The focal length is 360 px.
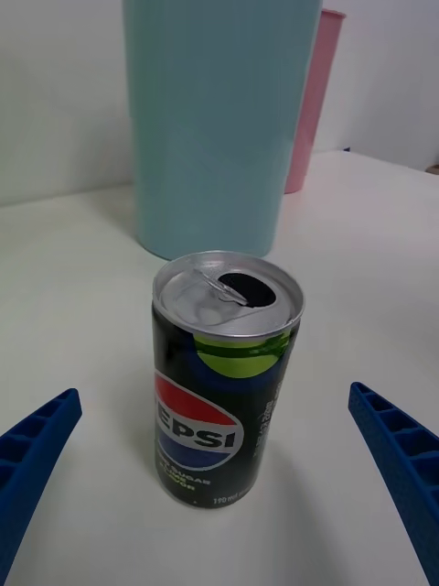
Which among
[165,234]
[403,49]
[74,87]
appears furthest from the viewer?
[403,49]

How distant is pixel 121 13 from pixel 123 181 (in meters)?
0.20

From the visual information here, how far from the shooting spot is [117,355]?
9.40 inches

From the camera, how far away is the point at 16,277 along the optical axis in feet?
1.00

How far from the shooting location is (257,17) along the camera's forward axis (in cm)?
23.3

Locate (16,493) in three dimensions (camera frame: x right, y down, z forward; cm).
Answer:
(-5.5, 5.4, 9.7)

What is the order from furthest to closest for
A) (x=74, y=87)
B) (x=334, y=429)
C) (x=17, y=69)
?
(x=74, y=87), (x=17, y=69), (x=334, y=429)

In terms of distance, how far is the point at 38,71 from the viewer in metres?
0.39

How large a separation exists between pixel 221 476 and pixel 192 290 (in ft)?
0.26

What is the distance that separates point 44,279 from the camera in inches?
12.07

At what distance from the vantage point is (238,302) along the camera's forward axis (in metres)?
0.12

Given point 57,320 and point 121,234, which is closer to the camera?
point 57,320

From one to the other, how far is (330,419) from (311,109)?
430 millimetres

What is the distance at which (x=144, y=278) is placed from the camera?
321mm

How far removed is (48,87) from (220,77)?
0.844 feet

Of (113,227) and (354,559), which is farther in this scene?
(113,227)

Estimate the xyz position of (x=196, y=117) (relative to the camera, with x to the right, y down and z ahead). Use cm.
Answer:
(-1.7, -13.3, 26.8)

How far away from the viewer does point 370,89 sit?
32.13 inches

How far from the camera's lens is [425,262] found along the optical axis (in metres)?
0.39

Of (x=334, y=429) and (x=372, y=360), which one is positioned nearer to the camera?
(x=334, y=429)

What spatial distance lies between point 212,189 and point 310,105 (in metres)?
0.28

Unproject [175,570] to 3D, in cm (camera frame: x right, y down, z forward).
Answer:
(-1.7, 10.8, 14.0)

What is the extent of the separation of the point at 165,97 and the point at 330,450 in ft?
0.86
